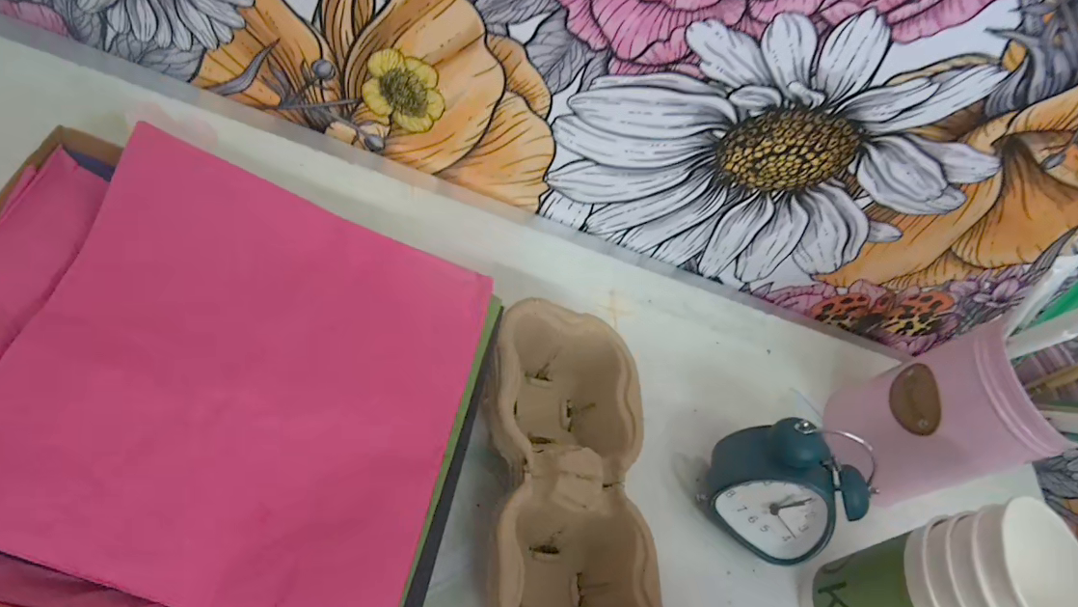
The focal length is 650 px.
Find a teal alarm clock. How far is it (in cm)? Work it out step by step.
Position in the image: (770, 483)
Opposite edges: (735, 537), (826, 443)
Apparent span = √((826 − 735)² + (537 − 443)²) = 131 px
True span ≈ 9.1 cm
Distance from the camera = focal length × true span / apparent span = 650 × 9.1 / 131 = 45.2 cm
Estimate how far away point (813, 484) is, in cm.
43.3
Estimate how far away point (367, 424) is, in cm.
32.8
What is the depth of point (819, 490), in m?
0.43
